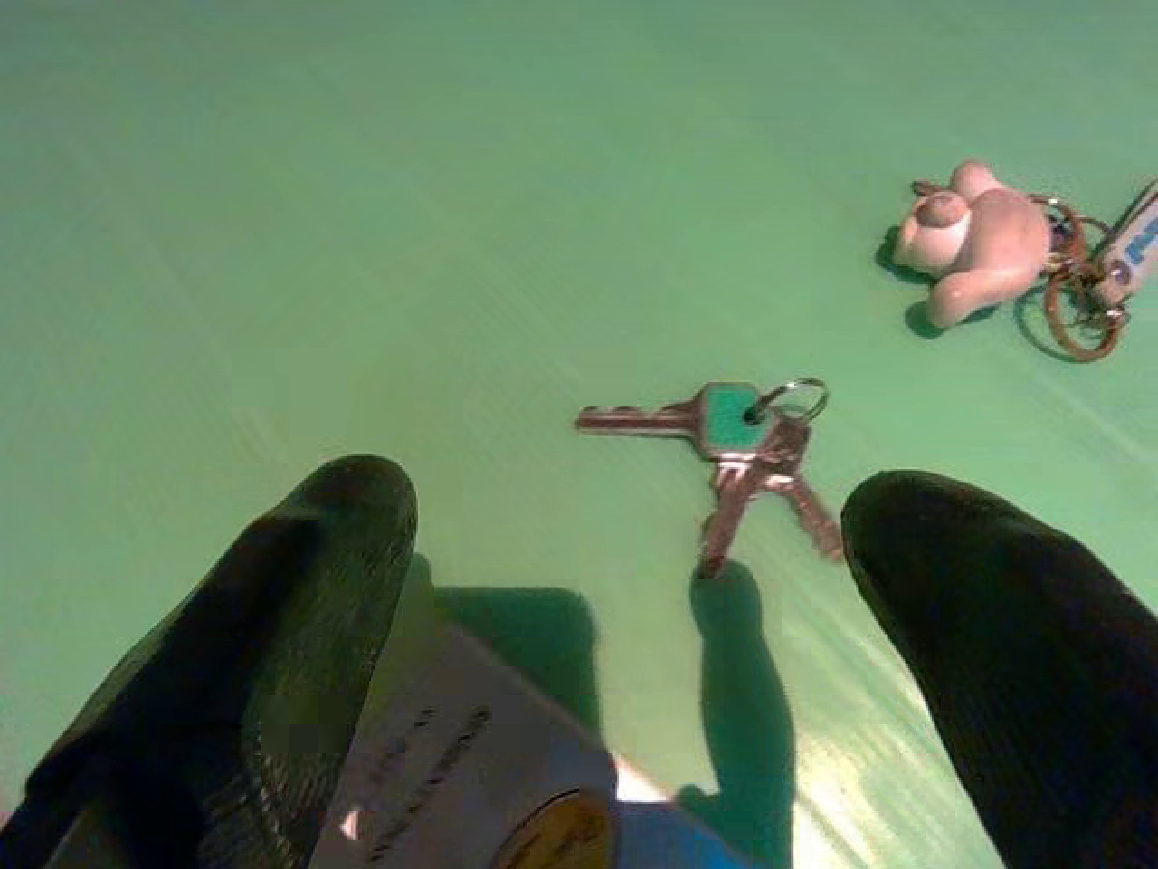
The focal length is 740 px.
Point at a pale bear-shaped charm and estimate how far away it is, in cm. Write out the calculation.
Position in the image: (979, 234)
Edge pixels: (923, 270), (1033, 204)
Size in the image = √((1033 − 923)² + (270 − 204)²) = 128 px
Actual size ≈ 3.4 cm
Distance = focal length × actual size / size in the image = 740 × 3.4 / 128 = 19.7 cm
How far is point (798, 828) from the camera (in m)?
0.142
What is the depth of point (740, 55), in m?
0.262
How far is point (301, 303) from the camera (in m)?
0.207
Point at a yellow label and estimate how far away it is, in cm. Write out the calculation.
Position in the image: (569, 833)
Edge pixels: (516, 830), (614, 830)
Size in the image = 614 − 516 = 98 px
Actual size ≈ 1.8 cm
Distance = focal length × actual size / size in the image = 740 × 1.8 / 98 = 13.6 cm
